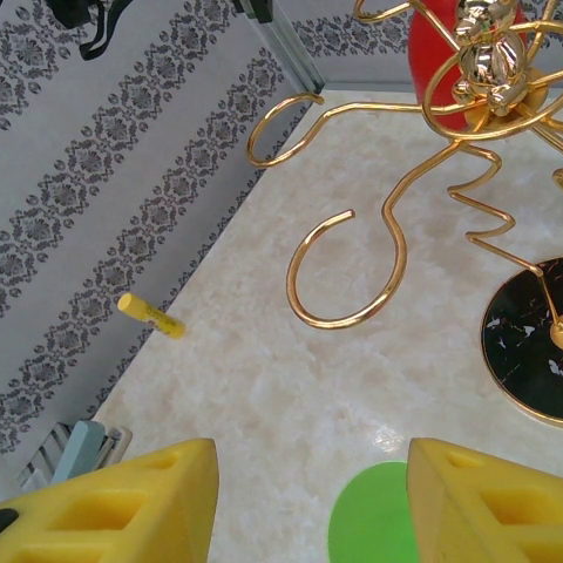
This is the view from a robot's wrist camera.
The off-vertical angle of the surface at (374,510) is 75°.
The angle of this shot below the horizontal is 43°.
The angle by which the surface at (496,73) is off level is 62°.
